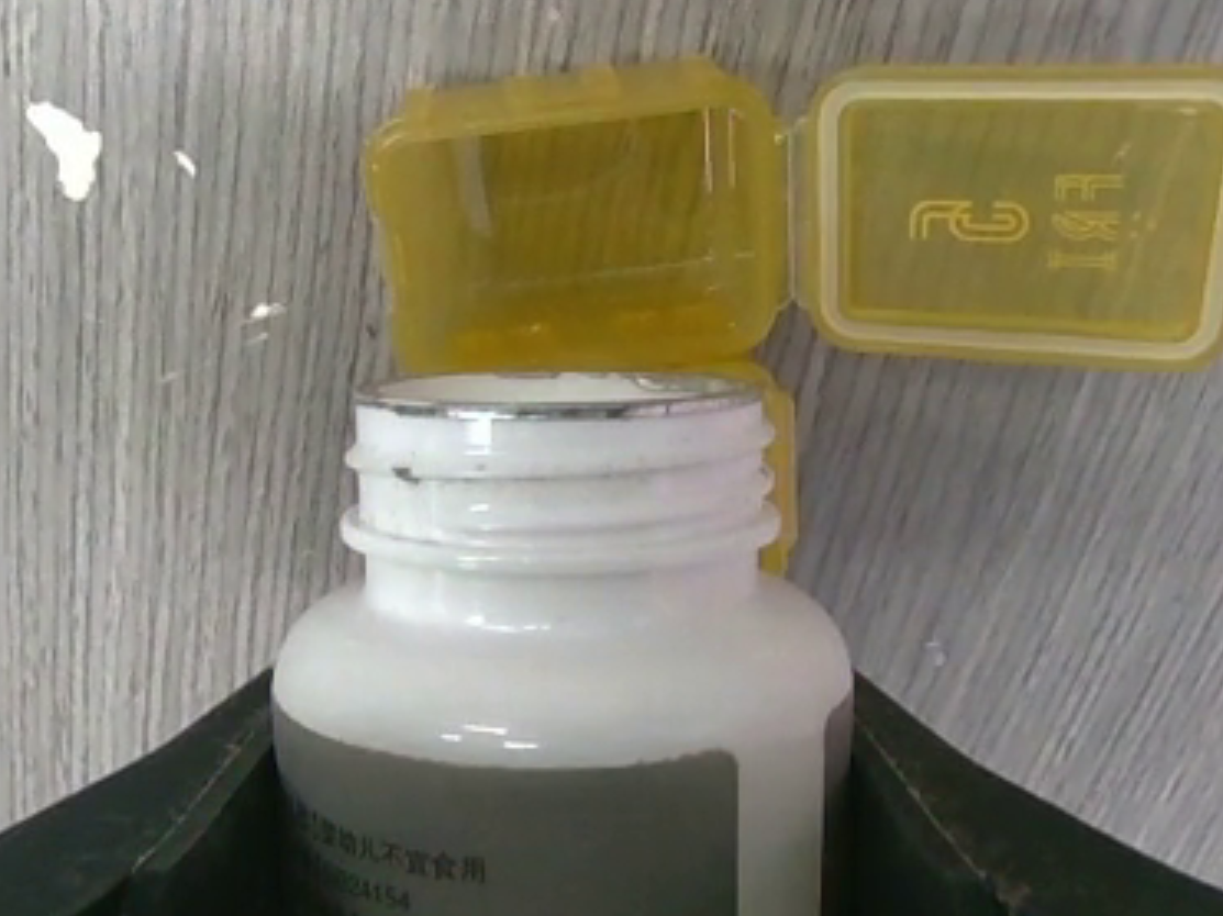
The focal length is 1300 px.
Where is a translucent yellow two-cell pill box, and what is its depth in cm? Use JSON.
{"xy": [1053, 215], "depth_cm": 12.3}
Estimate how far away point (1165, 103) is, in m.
0.114
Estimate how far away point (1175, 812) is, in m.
0.205
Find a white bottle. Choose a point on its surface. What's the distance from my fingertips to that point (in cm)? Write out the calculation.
Where the fingertips would meet: pixel (566, 674), depth ~ 14.9 cm
White bottle: pixel (562, 733), depth ~ 9.2 cm
Forward = object depth - fingertip depth = 9.2 - 14.9 = -5.7 cm
Right of the fingertips ~ 0.1 cm
Down from the fingertips ~ -0.3 cm
Straight-line distance = sqrt(forward**2 + right**2 + down**2) = sqrt((-5.7)**2 + 0.1**2 + (-0.3)**2) = 5.7 cm
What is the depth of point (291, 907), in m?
0.108
